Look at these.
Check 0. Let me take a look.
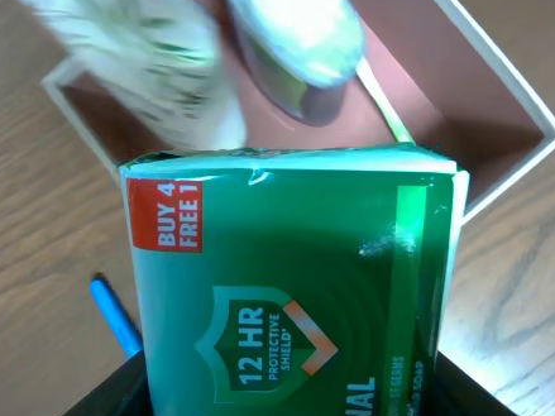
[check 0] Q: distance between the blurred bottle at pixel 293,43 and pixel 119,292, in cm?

about 21.2cm

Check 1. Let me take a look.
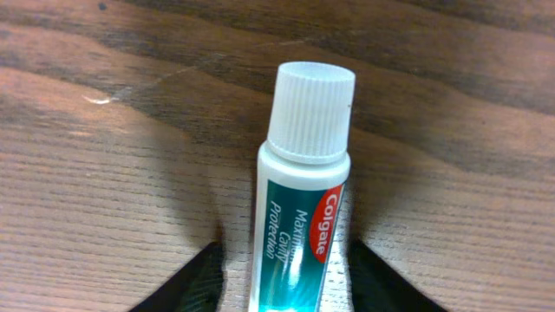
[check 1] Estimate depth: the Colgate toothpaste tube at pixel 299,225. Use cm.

about 6.4cm

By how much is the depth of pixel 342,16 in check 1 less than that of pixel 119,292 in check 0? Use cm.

23.1cm

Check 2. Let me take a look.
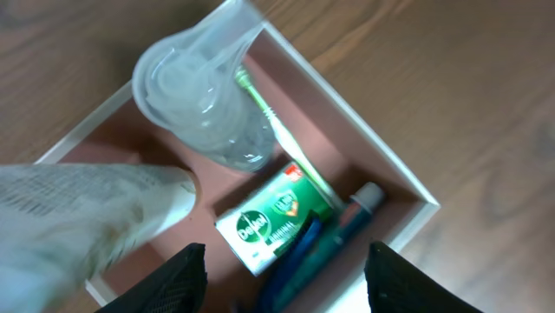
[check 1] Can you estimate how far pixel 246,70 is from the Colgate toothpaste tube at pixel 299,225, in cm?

about 4.0cm

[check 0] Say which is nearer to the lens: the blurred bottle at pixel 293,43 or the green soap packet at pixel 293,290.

the green soap packet

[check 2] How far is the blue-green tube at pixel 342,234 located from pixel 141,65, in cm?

about 19.4cm

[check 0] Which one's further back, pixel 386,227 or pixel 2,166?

pixel 2,166

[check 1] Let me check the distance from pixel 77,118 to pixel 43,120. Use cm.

about 1.0cm

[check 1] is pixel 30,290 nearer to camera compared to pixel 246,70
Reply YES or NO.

NO

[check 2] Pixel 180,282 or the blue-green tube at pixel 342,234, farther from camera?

the blue-green tube at pixel 342,234

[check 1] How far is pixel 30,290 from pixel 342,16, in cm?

about 14.7cm

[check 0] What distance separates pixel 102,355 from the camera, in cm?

about 29.5cm

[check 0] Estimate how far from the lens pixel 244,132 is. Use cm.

about 29.5cm

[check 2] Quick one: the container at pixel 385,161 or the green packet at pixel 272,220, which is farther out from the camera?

the green packet

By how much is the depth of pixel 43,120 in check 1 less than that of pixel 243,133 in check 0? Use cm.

19.0cm

